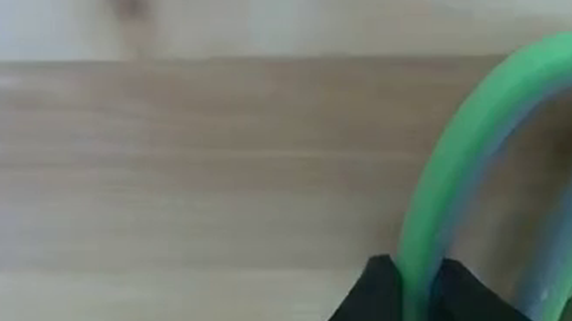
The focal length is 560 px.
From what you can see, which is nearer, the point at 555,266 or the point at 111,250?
the point at 555,266

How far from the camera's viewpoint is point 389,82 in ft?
0.338

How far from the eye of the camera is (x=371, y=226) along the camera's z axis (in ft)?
0.380

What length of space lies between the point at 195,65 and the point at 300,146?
0.080ft

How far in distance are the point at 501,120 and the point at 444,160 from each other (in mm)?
12

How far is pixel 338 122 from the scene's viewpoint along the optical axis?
0.354ft

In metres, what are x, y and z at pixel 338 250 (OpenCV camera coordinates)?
(0.011, 0.019, 0.119)

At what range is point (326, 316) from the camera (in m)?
0.127

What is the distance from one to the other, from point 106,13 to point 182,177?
0.109ft

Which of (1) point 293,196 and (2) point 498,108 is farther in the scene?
(1) point 293,196

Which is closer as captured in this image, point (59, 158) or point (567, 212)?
point (567, 212)

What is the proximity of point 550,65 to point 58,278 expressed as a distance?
0.365 feet

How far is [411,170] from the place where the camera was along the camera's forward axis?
0.109 meters

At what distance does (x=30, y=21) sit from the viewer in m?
0.109

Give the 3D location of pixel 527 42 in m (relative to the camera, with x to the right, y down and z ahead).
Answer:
(0.043, -0.021, 0.096)

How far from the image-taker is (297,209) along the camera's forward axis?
117mm

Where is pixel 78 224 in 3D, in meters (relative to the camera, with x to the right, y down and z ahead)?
(-0.043, 0.014, 0.126)

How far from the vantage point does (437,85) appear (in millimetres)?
102

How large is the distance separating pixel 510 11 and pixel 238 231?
0.069 m

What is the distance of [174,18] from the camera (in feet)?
0.344

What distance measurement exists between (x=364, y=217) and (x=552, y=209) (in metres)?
0.038
